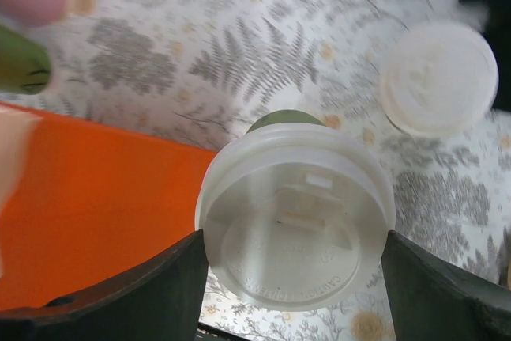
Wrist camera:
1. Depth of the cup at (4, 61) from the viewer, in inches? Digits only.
14.4
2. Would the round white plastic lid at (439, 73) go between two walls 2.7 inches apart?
No
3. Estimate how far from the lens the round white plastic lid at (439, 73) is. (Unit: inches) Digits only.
10.3
